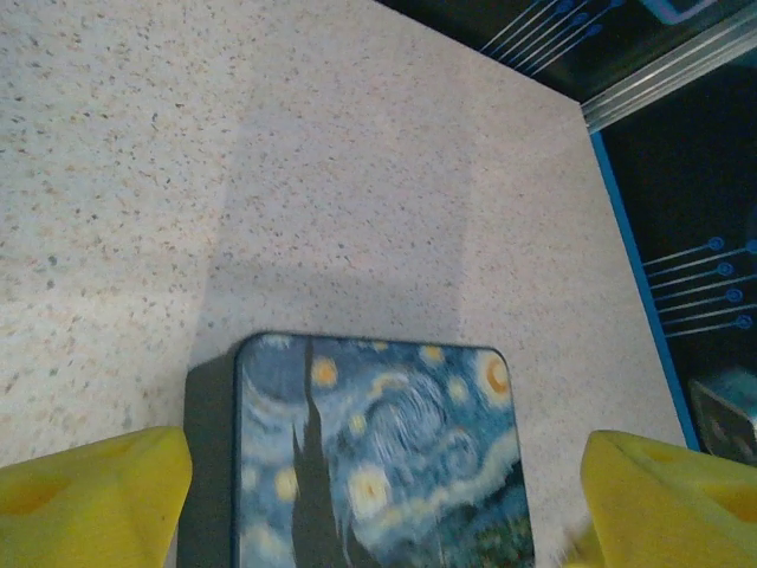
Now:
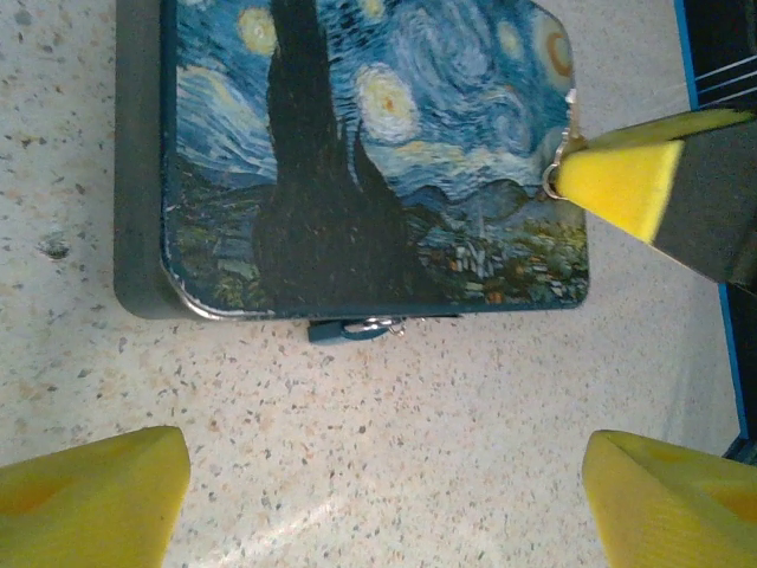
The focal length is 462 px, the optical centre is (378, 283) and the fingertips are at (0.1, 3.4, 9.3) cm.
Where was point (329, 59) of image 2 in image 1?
[330, 479]
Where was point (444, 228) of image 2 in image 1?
out of view
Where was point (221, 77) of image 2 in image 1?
[264, 528]
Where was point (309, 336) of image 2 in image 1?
out of view
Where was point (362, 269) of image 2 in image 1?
out of view
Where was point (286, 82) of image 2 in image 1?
[303, 510]
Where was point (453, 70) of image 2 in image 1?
[415, 438]
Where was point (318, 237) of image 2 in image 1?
out of view
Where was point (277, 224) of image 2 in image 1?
out of view
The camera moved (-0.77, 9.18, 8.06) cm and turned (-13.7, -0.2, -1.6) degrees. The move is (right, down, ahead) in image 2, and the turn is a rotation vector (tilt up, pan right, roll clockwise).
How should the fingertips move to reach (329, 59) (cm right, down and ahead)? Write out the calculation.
In image 1: (330, 479)
Lens distortion: small
Corrected for the turn = (330, 479) rotated by (13.7, 0.2, 1.6) degrees = (331, 357)
Shift in y = 357 − 59 = 298 px
Pixels from centre = 357 − 283 = 74 px
Depth = (focal length × move down − pixels from centre × move ahead) ÷ shift = (462 × 9.18 − 74 × 8.06) ÷ 298 = (4241.16 − 596.44) ÷ 298 = 3644.72 ÷ 298 = 12.2 cm
Right of the camera = (x − centre x) × depth ÷ focal length = (329 − 378) × 12.2 ÷ 462 = -1.3 cm
Down from the camera = (y − centre y) × depth ÷ focal length = (59 − 283) × 12.2 ÷ 462 = -5.9 cm
From the fingertips = (right, down, depth) − fingertips = (-1.3, -5.9, 12.2) − (0.1, 3.4, 9.3) = (-1.4, -9.3, 2.9) cm
Between the fingers? no
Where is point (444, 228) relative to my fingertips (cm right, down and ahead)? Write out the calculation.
In image 1: out of view, so can't triangulate
Depth ≈ 14.3 cm
Right of the camera = (x − centre x) × depth ÷ focal length = (444 − 378) × 14.3 ÷ 462 = 2.0 cm
Down from the camera = (y − centre y) × depth ÷ focal length = (228 − 283) × 14.3 ÷ 462 = -1.7 cm
From the fingertips = (right, down, depth) − fingertips = (2.0, -1.7, 14.3) − (0.1, 3.4, 9.3) = (1.9, -5.1, 5.0) cm
Between the fingers? no
